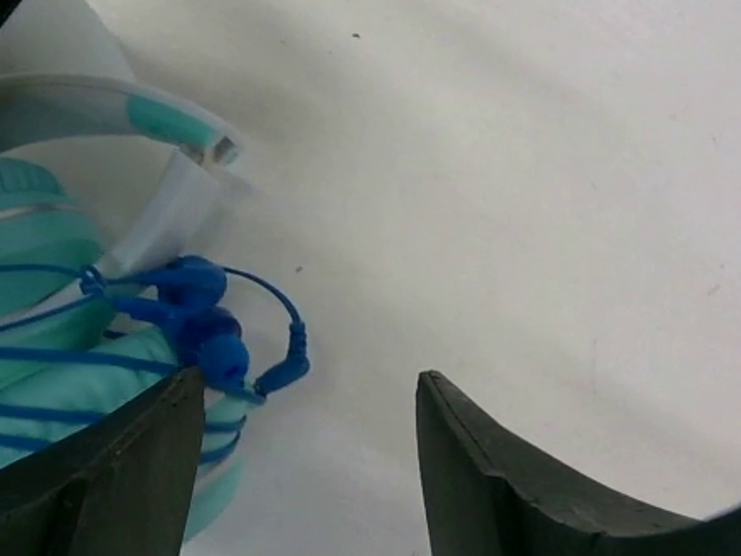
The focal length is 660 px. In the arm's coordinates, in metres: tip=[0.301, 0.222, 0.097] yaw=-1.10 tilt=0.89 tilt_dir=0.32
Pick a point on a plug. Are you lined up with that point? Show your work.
Plug: at (297, 347)
Going straight down, the gripper lands at: (275, 356)
Gap right in the picture ≈ 0.007 m
Gap up in the picture ≈ 0.003 m
Picture right, in the arm's axes = (cos(yaw), sin(yaw)) = (cos(-1.10), sin(-1.10)) = (0.454, -0.891)
Picture up, in the arm's axes = (-sin(yaw), cos(yaw)) = (0.891, 0.454)
Move = gap right × picture right + gap up × picture up = 0.007 × (0.454, -0.891) + 0.003 × (0.891, 0.454) = (0.006, -0.005) m
Goal = tip + move = (0.301, 0.222) + (0.006, -0.005) = (0.307, 0.217) m
Length of the move = √(0.006² + (-0.005)²) = 0.008 m
Lined up (within 0.02 m)? 0.008 < 0.02, so yes
